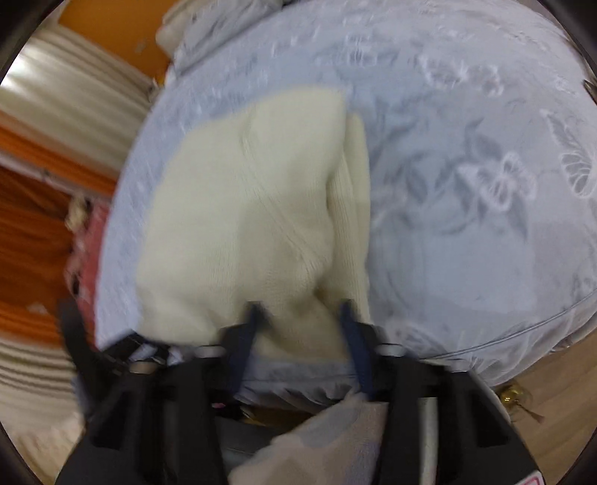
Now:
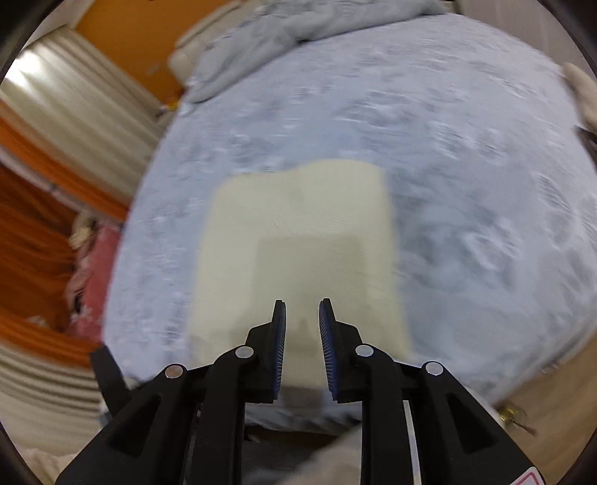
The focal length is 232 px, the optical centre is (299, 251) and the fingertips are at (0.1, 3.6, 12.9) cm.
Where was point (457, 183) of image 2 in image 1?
[448, 113]
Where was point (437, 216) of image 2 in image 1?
[424, 147]
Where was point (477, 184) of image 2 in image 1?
[473, 114]
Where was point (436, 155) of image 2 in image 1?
[422, 86]
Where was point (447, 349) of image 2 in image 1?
[441, 314]
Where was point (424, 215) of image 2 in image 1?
[408, 146]
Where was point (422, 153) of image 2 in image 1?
[405, 85]
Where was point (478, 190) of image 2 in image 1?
[474, 120]
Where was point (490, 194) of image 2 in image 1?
[490, 124]
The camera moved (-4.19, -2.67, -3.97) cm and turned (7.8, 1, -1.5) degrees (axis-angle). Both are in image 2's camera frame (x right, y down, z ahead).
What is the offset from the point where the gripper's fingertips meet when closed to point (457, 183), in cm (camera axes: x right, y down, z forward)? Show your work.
Same point in image 1: (448, 113)
Lens distortion: too large to triangulate
Estimated depth: about 21.5 cm
Right of the camera: about 18.5 cm
Down from the camera: about -7.9 cm
From the fingertips = (right, down, depth) - fingertips = (18.5, -7.9, 21.5) - (0.1, 3.6, 12.9) = (18.4, -11.5, 8.6) cm
Is that point where the fingertips would close? no
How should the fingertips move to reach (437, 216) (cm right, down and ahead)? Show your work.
Same point in image 1: (424, 147)
Lens distortion: too large to triangulate
Estimated depth: about 21.6 cm
Right of the camera: about 14.9 cm
Down from the camera: about -3.8 cm
From the fingertips = (right, down, depth) - fingertips = (14.9, -3.8, 21.6) - (0.1, 3.6, 12.9) = (14.8, -7.4, 8.7) cm
Is that point where the fingertips would close? no
